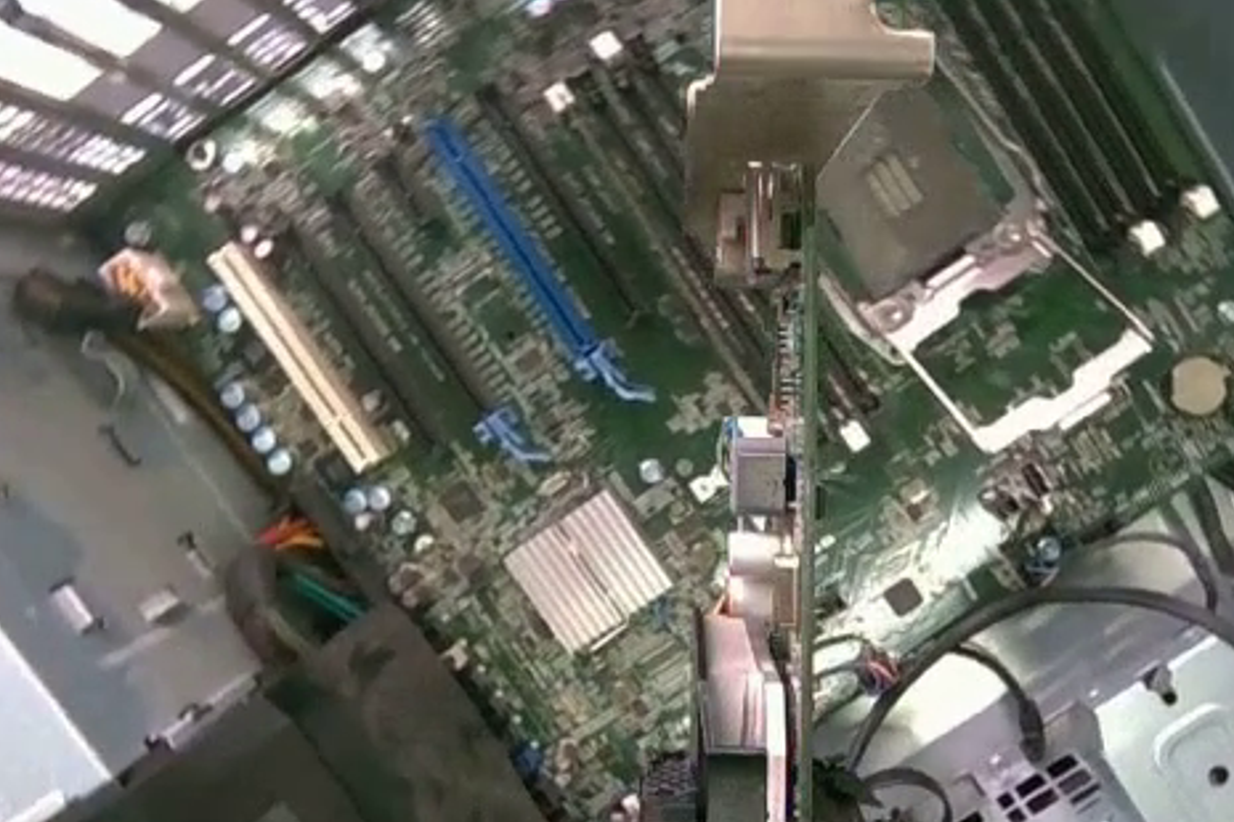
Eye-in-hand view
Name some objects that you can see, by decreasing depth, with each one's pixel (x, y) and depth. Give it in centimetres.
black cable: [1030, 719]; 37.9 cm
silver heatsink: [590, 571]; 36.0 cm
black cable: [250, 582]; 30.1 cm
black cable: [54, 303]; 29.4 cm

